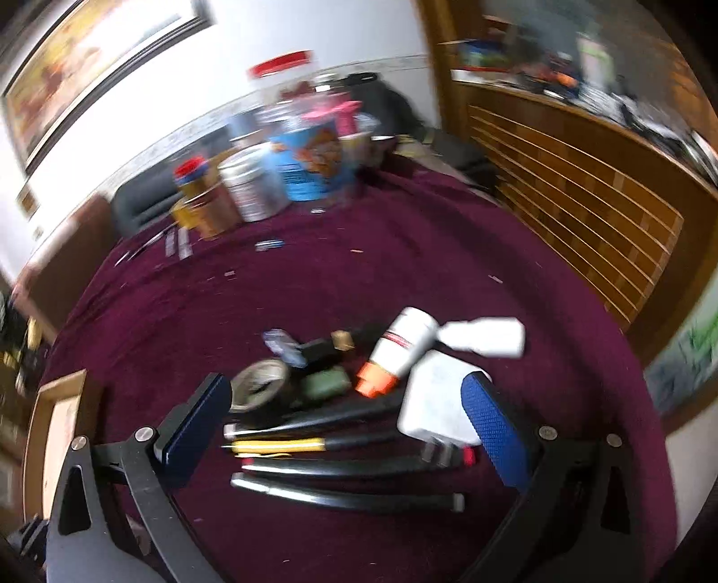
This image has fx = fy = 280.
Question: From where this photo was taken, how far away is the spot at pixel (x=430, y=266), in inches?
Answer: 10.1 in or so.

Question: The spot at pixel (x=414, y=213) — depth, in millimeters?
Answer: I'd estimate 308 mm.

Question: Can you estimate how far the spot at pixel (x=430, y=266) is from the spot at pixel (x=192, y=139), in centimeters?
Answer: Just about 165.1 cm.

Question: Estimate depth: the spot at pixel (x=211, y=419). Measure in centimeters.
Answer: Close to 8.6 cm.

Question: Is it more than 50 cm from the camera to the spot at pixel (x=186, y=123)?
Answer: yes

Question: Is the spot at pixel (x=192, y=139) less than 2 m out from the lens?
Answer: yes

